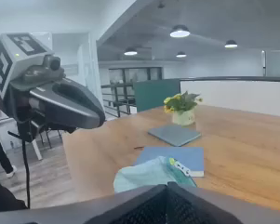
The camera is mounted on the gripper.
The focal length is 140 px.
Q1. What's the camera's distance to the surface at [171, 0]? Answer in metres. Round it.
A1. 2.97 metres

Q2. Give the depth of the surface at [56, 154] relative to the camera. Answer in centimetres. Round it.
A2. 238 centimetres

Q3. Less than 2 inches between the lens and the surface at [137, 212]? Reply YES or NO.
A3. NO

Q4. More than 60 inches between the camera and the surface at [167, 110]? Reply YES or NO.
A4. NO

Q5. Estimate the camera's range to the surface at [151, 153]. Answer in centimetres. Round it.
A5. 48 centimetres

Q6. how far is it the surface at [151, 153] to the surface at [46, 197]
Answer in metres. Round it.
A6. 1.65 metres

